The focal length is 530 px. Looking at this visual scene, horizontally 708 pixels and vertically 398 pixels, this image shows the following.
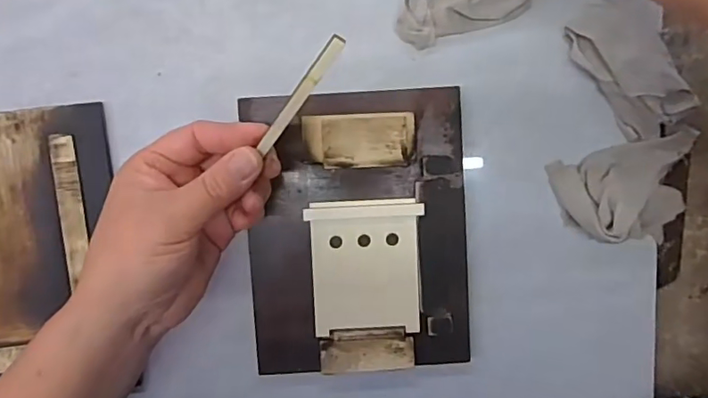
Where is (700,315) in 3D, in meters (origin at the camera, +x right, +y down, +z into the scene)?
(0.255, 0.086, 0.394)

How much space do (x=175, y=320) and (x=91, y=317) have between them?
0.047 metres

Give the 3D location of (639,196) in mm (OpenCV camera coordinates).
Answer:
(185, -2, 347)

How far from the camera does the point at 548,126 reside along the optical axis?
0.365 metres

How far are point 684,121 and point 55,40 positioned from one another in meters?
0.428

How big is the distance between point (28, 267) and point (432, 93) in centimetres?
29.8

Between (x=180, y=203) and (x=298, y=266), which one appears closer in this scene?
(x=180, y=203)

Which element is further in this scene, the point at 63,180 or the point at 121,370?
the point at 63,180

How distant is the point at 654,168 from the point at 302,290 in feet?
0.824

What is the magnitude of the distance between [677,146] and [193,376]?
1.238ft

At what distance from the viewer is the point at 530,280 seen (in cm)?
38.1

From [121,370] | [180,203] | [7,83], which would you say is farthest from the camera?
[7,83]

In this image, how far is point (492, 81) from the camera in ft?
1.185

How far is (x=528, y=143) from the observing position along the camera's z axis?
368 millimetres

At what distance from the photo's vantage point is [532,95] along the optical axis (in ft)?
1.187

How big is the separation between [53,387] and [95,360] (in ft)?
0.086

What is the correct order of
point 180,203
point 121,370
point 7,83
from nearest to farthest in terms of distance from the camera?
point 180,203 < point 121,370 < point 7,83

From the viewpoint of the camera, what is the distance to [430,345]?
359 millimetres

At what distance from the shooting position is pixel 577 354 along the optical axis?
0.383 metres

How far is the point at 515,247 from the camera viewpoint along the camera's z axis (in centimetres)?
37.8

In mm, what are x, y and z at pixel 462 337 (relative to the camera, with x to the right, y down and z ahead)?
(74, 96, 362)

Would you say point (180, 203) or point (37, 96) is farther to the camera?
point (37, 96)

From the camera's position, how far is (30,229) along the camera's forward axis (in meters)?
0.352
